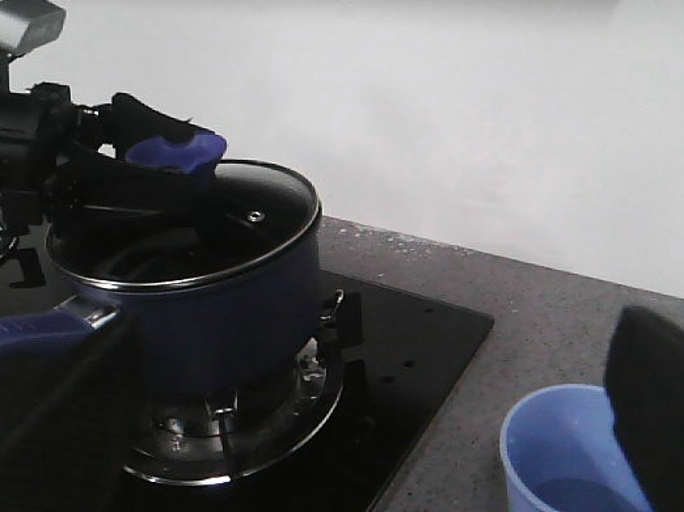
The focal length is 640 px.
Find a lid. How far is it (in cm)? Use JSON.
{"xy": [258, 207], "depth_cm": 41.7}
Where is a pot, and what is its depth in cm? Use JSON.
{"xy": [216, 282], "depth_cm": 34.9}
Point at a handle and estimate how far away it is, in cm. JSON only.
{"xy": [49, 331], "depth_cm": 32.9}
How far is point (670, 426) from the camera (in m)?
0.096
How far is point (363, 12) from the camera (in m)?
0.586
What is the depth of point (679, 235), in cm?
52.3
